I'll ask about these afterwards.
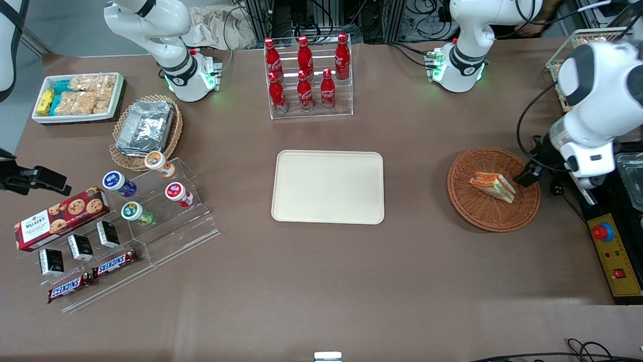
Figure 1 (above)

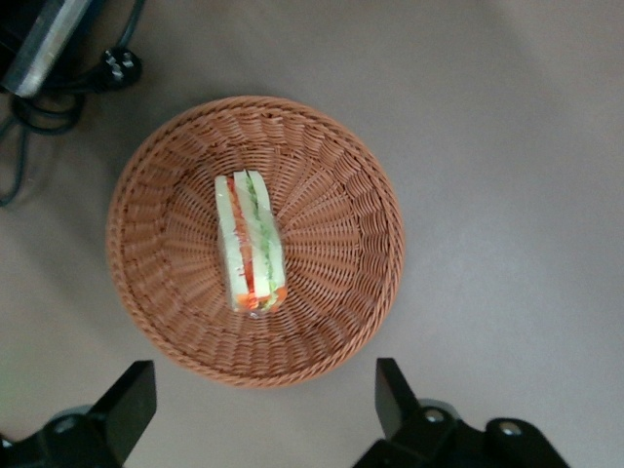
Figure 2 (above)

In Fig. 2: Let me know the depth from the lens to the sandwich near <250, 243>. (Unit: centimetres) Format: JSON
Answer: {"answer_cm": 32.6}
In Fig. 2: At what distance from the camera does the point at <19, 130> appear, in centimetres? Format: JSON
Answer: {"answer_cm": 40.8}
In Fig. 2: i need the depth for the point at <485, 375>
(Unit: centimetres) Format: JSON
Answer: {"answer_cm": 44.4}
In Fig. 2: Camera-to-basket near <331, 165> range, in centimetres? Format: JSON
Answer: {"answer_cm": 38.9}
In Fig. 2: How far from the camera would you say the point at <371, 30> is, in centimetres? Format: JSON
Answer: {"answer_cm": 38.7}
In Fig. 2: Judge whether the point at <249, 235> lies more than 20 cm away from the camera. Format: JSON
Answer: {"answer": true}
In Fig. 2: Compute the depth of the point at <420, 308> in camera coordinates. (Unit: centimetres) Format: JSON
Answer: {"answer_cm": 43.2}
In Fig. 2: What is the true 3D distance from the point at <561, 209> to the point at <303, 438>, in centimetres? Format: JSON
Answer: {"answer_cm": 39.9}
